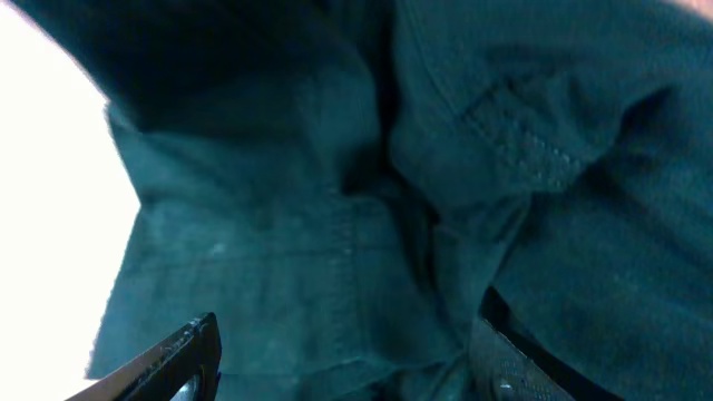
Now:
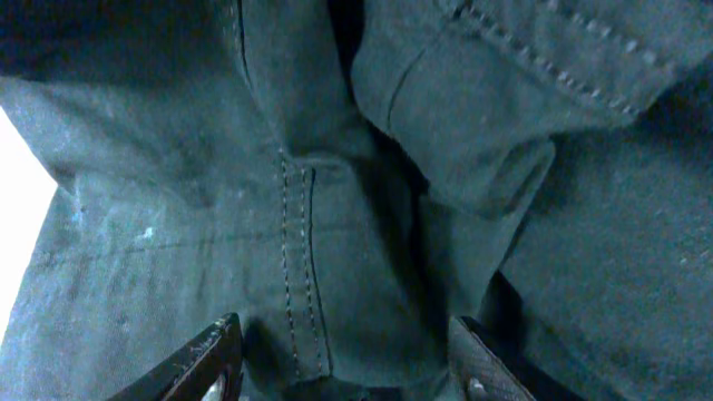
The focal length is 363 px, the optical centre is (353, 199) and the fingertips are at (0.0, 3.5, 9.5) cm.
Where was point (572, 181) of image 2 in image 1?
[543, 221]
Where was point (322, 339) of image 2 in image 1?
[358, 332]
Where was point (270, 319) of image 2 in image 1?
[317, 316]
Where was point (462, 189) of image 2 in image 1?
[465, 224]
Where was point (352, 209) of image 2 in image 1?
[386, 235]
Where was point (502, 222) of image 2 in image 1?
[494, 248]
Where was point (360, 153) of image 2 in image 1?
[392, 195]
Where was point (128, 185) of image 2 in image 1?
[203, 210]
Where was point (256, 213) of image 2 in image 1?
[309, 236]
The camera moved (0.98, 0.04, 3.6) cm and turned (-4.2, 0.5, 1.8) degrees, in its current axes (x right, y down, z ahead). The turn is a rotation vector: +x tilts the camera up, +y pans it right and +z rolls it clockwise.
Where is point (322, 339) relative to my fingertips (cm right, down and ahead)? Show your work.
Same point in image 1: (358, 332)
Lens distortion: small
Without the rotation = (358, 332) rotated by (4.2, -0.5, -1.8) degrees = (358, 302)
Parallax in y = 302 - 339 = -37 px
Pixels from centre = 302 - 199 = 103 px
Depth = (focal length · move down - pixels from centre · move ahead) / parallax = (363 · 0.04 - 103 · 3.6) / (-37) = (14.52 - 370.8) / (-37) = -356.28 / (-37) = 9.6 cm
Right of the camera = (x - centre x) · depth / focal length = (322 - 353) · 9.6 / 363 = -0.8 cm
Down from the camera = (y - centre y) · depth / focal length = (339 - 199) · 9.6 / 363 = 3.7 cm
From the fingertips = (right, down, depth) - fingertips = (-0.8, 3.7, 9.6) - (0.0, 3.5, 9.5) = (-0.8, 0.2, 0.1) cm
Between the fingers? yes
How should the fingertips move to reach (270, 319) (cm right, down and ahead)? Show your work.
Same point in image 1: (317, 316)
Lens distortion: small
Without the rotation = (317, 316) rotated by (4.2, -0.5, -1.8) degrees = (318, 288)
Parallax in x = 318 - 270 = 48 px
Pixels from centre = 318 - 353 = -35 px
Depth = (focal length · move right - pixels from centre · move ahead) / parallax = (363 · 0.98 - (-35) · 3.6) / 48 = (355.74 - (-126)) / 48 = 481.74 / 48 = 10.0 cm
Right of the camera = (x - centre x) · depth / focal length = (270 - 353) · 10.0 / 363 = -2.3 cm
Down from the camera = (y - centre y) · depth / focal length = (319 - 199) · 10.0 / 363 = 3.3 cm
From the fingertips = (right, down, depth) - fingertips = (-2.3, 3.3, 10.0) - (0.0, 3.5, 9.5) = (-2.3, -0.2, 0.5) cm
Between the fingers? maybe
